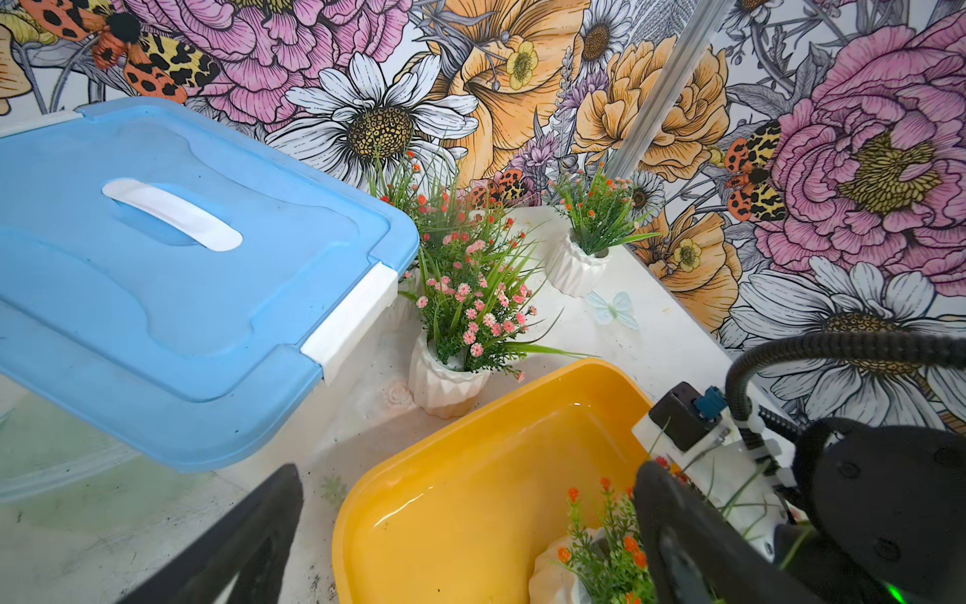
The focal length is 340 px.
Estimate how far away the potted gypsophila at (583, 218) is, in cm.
53.9
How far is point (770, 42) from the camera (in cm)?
55.7
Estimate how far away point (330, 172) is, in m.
0.55
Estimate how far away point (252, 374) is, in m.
0.20
